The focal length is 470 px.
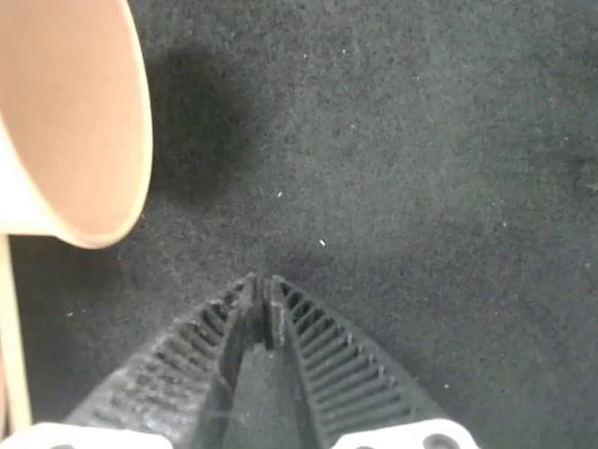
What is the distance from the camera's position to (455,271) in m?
0.137

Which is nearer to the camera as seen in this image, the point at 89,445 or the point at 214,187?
the point at 89,445

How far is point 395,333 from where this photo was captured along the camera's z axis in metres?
0.136

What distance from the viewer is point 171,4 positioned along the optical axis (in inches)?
5.60

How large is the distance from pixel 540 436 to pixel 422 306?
4.9 centimetres

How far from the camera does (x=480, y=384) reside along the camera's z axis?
13.5cm

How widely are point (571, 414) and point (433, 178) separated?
0.077m

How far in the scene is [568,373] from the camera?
0.135 meters

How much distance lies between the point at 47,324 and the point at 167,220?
0.046 m

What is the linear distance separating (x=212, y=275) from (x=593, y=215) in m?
0.111

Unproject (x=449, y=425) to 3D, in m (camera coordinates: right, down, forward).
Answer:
(0.025, 0.034, 0.080)

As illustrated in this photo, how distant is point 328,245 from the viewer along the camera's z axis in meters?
0.137

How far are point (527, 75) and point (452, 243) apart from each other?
0.054m

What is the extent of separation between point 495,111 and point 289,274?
0.077 metres

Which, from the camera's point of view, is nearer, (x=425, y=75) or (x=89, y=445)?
(x=89, y=445)

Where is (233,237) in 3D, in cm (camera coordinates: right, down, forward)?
(-1.9, 0.4, 13.7)

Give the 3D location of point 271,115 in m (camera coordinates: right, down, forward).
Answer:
(-0.008, -0.032, 0.140)

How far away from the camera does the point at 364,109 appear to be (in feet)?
0.459

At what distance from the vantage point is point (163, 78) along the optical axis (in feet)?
0.462

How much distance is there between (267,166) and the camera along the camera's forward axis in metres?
0.139
